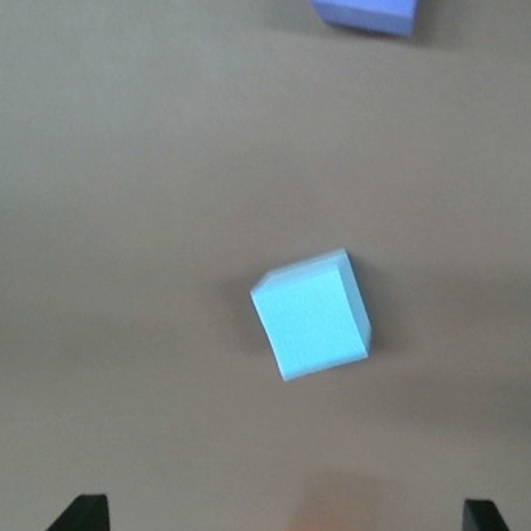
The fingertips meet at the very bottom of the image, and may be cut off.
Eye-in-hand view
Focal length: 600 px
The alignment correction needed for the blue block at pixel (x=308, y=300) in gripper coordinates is 0.002 m to the left and 0.031 m up.
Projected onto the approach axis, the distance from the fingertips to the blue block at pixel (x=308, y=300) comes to 0.220 m.
